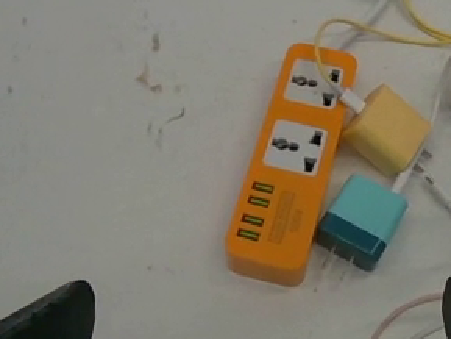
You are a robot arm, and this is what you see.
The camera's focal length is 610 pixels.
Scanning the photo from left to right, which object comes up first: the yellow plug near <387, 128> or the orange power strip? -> The orange power strip
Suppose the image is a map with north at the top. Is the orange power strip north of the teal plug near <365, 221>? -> Yes
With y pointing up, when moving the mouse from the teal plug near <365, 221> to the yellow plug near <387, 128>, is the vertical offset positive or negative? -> Positive
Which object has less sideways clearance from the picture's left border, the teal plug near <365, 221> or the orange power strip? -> The orange power strip
